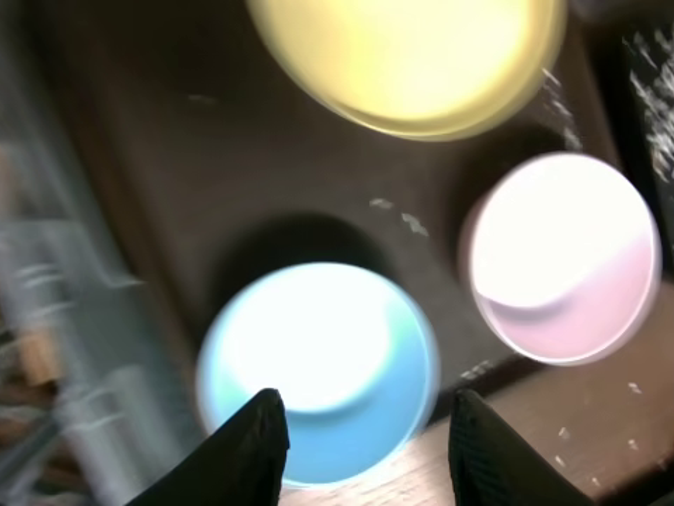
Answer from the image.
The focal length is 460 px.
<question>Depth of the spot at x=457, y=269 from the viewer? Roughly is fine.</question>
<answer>around 11 in</answer>
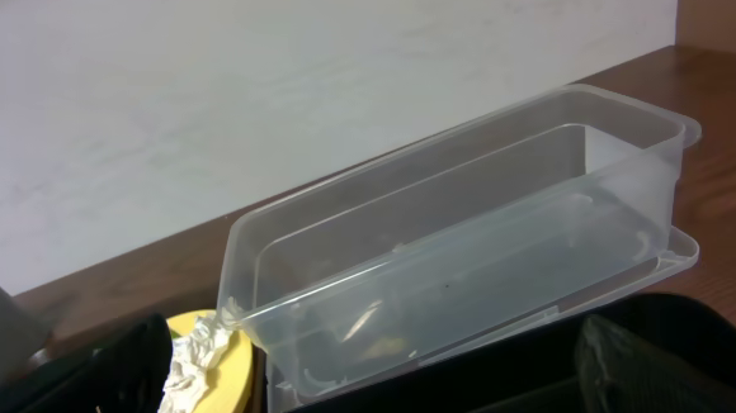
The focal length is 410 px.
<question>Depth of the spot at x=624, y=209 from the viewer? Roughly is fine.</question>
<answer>around 11 in</answer>
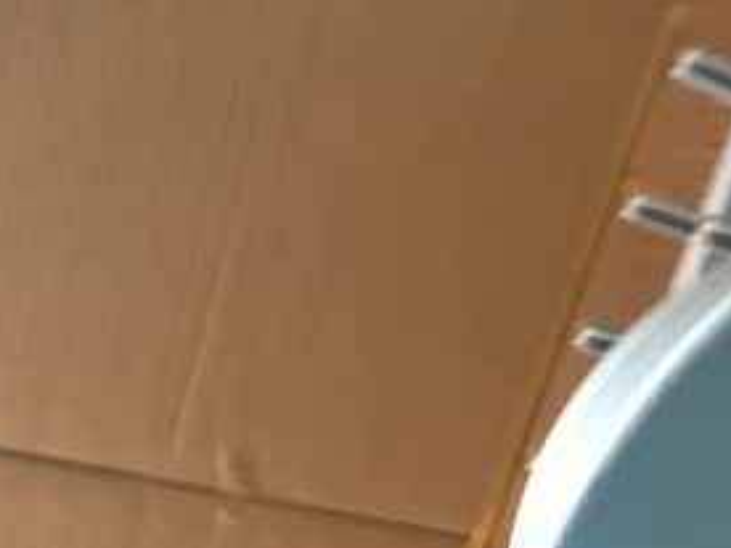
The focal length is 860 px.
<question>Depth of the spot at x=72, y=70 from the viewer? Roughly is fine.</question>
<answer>around 20 in</answer>
